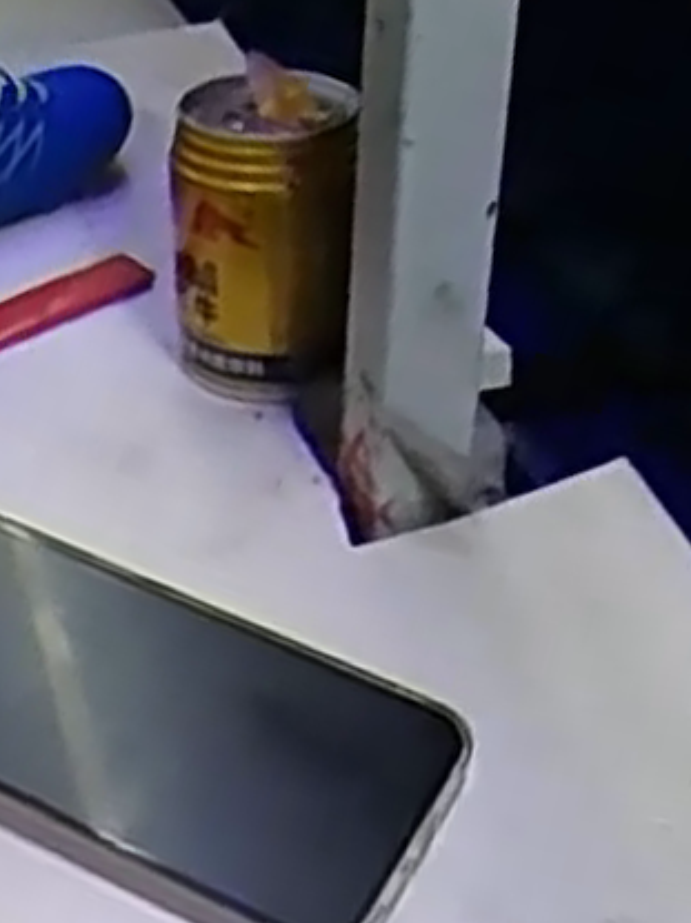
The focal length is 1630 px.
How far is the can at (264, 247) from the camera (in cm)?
52.9
